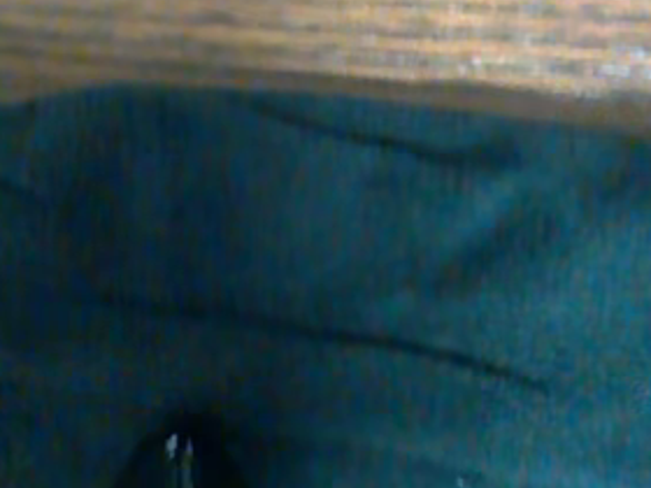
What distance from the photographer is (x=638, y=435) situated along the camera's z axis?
0.338 feet

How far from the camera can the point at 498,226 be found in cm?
9.9

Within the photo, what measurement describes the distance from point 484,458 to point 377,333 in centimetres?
2.1

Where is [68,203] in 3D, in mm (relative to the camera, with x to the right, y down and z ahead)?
(-33, -5, 94)

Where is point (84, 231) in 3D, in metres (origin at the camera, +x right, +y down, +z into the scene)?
(-0.031, -0.002, 0.094)

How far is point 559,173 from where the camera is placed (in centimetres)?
10.0

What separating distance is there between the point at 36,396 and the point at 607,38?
0.087 m

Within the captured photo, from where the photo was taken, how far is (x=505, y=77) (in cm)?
10.3

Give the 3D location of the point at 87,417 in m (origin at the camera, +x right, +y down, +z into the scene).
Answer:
(-0.031, 0.023, 0.097)

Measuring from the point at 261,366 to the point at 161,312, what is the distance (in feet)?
0.048

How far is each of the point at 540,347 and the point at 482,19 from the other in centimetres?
4.2

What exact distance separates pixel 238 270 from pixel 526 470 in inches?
1.72

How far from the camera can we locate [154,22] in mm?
99

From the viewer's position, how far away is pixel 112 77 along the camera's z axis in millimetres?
99

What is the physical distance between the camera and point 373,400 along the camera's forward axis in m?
0.100

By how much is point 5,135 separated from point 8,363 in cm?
3.0

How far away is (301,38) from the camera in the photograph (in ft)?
0.332

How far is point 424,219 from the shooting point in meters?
0.098
